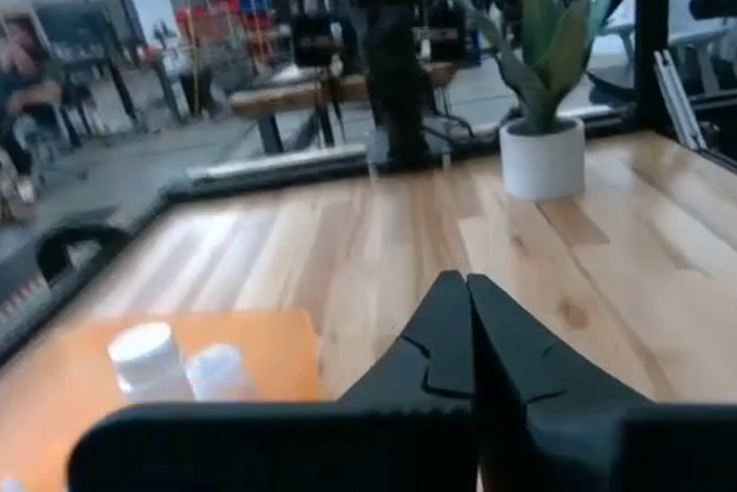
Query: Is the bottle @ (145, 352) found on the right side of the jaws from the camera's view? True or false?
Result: False
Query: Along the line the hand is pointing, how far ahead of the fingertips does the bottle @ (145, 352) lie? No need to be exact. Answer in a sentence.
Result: In the gripper's forward direction, the gap from the tips to the bottle @ (145, 352) measures 17 cm.
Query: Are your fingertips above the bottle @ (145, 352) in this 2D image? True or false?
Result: True.
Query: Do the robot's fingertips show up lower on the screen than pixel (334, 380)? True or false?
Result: False.
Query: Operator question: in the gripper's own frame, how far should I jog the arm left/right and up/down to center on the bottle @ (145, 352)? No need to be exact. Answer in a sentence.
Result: In the gripper's own frame, pointing the fingers straight at the bottle @ (145, 352) calls for a shift of 18 cm left and 13 cm down.
